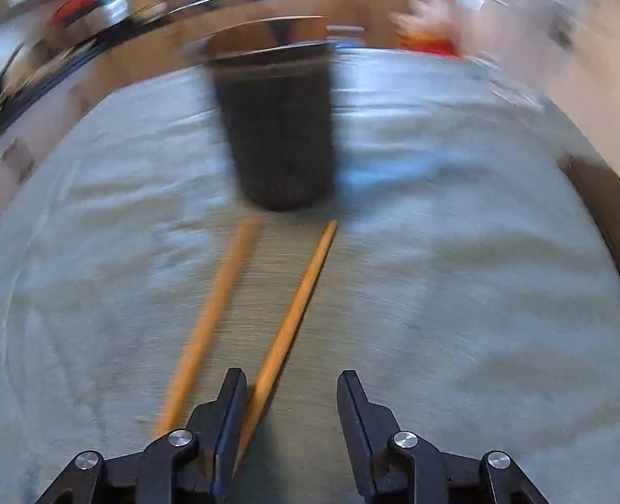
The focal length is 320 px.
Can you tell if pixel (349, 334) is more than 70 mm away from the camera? yes
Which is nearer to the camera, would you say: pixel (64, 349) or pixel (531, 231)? pixel (64, 349)
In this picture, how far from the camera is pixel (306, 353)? approximately 133 mm
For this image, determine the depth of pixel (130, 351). approximately 137 mm
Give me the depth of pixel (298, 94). approximately 135 mm
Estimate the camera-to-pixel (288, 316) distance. approximately 142 mm
